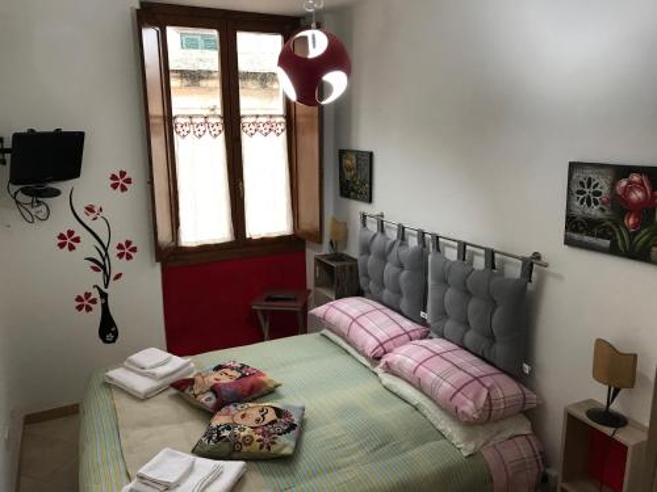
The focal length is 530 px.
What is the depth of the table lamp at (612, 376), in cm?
194.3
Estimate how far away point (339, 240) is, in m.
3.799
